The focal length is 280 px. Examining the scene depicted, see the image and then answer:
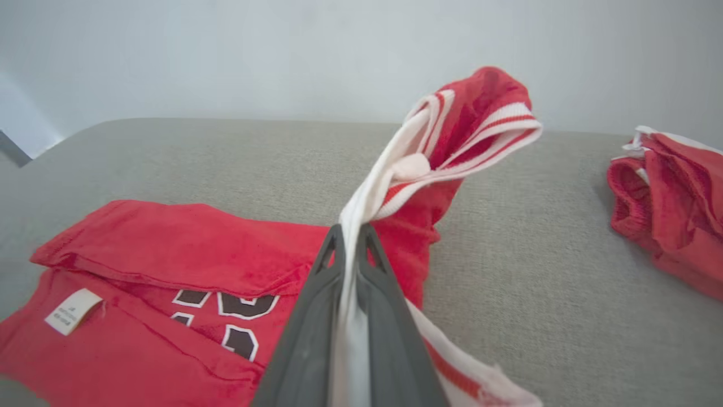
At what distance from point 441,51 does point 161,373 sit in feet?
1.676

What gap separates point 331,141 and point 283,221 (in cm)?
14.9

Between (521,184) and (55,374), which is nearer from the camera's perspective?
(55,374)

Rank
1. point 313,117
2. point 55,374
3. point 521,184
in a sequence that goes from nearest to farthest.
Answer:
1. point 55,374
2. point 521,184
3. point 313,117

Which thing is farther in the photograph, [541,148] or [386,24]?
[386,24]

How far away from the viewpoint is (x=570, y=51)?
381 millimetres

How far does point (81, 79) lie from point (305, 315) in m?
0.999

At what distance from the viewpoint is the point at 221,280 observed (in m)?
0.205

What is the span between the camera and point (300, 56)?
495 millimetres

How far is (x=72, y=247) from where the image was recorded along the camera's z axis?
0.225 meters

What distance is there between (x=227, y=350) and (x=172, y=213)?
13.6 centimetres

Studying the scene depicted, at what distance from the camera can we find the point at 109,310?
0.668 feet

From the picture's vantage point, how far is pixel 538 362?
0.532 ft

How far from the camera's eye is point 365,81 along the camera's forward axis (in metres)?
0.494

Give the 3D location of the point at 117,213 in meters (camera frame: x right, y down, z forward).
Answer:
(-0.220, -0.009, 0.247)

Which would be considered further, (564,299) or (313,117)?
(313,117)

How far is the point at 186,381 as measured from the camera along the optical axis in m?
0.168

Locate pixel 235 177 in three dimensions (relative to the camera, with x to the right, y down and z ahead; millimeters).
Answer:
(-143, -53, 318)

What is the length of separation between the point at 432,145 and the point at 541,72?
1.381 feet

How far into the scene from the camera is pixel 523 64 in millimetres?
408

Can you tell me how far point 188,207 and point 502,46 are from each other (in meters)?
0.464

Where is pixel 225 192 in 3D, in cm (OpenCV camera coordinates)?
(-14.6, -3.4, 29.9)

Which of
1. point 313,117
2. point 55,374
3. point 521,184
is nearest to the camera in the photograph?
point 55,374
